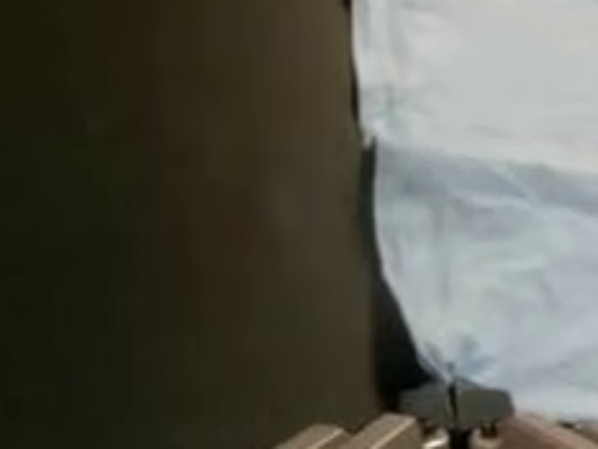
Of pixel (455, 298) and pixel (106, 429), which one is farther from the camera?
Pixel (455, 298).
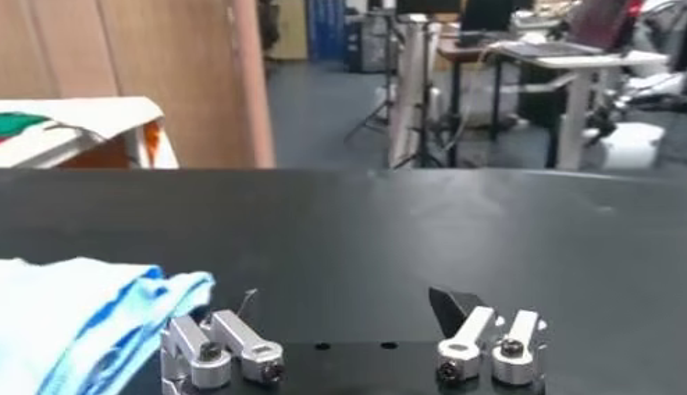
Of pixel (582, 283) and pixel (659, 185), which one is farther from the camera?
Pixel (659, 185).
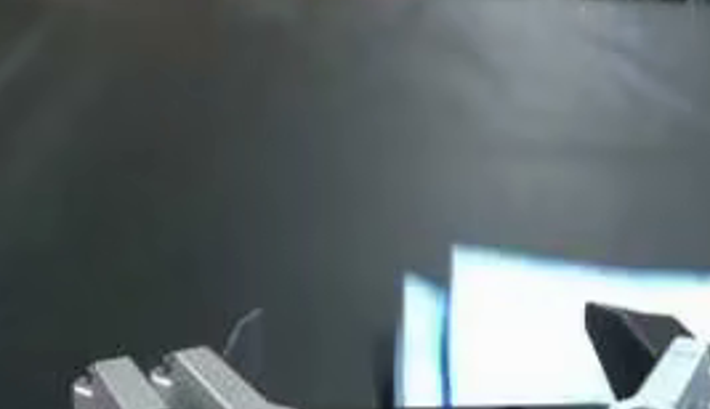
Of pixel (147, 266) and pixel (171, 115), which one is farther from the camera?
Pixel (171, 115).
